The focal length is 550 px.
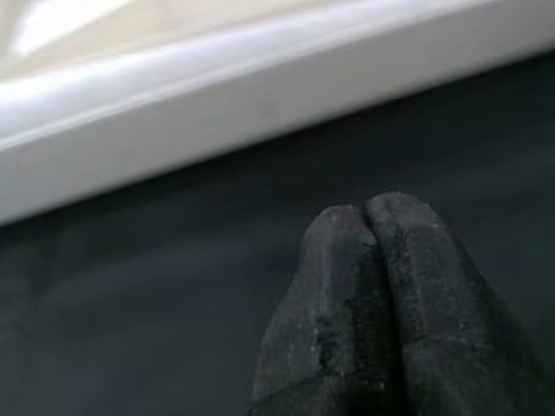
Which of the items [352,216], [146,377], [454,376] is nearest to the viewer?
[454,376]

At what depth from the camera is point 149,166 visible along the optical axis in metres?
0.196

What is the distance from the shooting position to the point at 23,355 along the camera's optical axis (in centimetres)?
18.3

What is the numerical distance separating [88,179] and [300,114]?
77 millimetres

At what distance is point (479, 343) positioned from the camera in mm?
60

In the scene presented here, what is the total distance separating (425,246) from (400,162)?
0.126 m

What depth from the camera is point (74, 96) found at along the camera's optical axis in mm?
184

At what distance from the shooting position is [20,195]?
7.67 inches

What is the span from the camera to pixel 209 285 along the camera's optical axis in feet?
0.595

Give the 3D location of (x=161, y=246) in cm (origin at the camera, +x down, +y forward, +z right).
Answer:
(1.4, 20.2, -4.1)

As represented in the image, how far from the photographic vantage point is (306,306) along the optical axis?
6.7 centimetres

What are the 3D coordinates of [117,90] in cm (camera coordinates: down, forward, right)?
(-3.9, 18.3, -5.3)

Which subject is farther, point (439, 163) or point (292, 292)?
point (439, 163)

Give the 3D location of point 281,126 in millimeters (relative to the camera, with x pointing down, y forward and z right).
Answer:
(-29, 191, 2)

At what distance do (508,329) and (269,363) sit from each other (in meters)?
0.028

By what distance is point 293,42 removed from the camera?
0.572 ft

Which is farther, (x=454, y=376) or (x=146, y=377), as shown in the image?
(x=146, y=377)

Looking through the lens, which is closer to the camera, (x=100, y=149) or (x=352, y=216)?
(x=352, y=216)

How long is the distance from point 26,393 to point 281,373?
0.137 meters

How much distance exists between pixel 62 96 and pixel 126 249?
58 millimetres

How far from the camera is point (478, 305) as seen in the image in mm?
64

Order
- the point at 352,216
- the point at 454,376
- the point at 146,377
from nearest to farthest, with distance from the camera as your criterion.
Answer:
the point at 454,376
the point at 352,216
the point at 146,377
